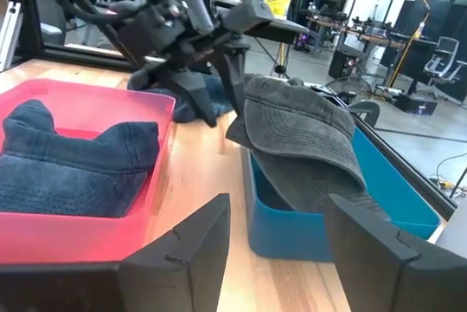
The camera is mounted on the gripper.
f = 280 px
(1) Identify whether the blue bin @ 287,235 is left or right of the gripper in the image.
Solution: right
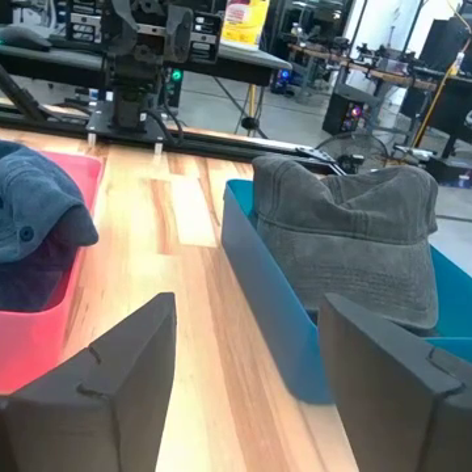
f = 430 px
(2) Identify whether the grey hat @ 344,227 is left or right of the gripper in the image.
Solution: right
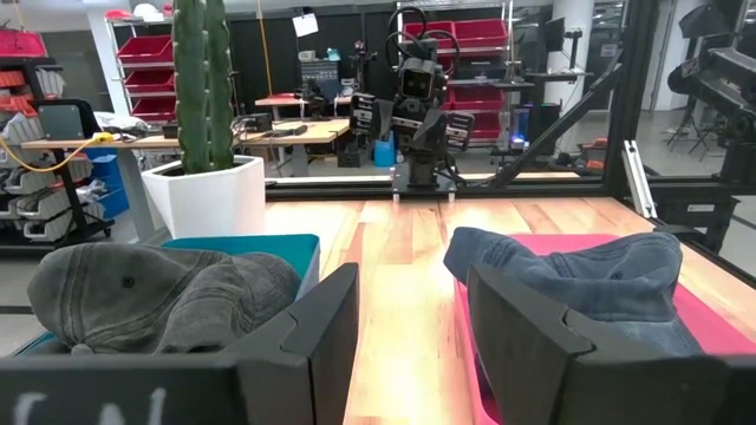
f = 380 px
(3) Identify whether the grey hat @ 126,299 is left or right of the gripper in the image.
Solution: left
